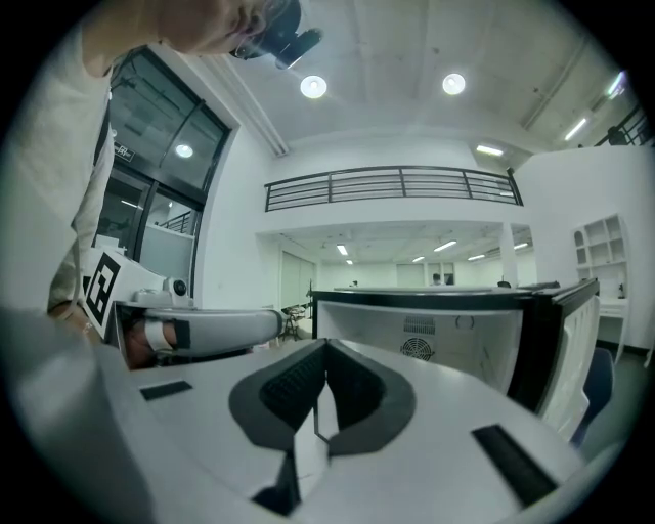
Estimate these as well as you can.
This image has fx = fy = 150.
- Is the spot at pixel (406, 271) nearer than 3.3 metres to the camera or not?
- No
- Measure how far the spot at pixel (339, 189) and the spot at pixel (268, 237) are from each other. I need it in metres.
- The distance of the spot at pixel (339, 189) from the spot at pixel (268, 237) is about 2.06 metres.
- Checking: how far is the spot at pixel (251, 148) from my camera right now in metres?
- Looking through the camera, the spot at pixel (251, 148) is about 2.79 metres away.
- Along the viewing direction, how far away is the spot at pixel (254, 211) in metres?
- Seen from the camera, the spot at pixel (254, 211) lies at a depth of 3.12 metres.
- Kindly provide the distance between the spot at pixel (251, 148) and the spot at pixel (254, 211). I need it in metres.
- The distance of the spot at pixel (251, 148) from the spot at pixel (254, 211) is about 1.48 metres.
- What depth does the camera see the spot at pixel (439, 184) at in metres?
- By my estimate, the spot at pixel (439, 184) is 2.65 metres from the camera.
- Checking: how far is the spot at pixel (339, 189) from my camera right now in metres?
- Measured from the camera, the spot at pixel (339, 189) is 3.09 metres away.
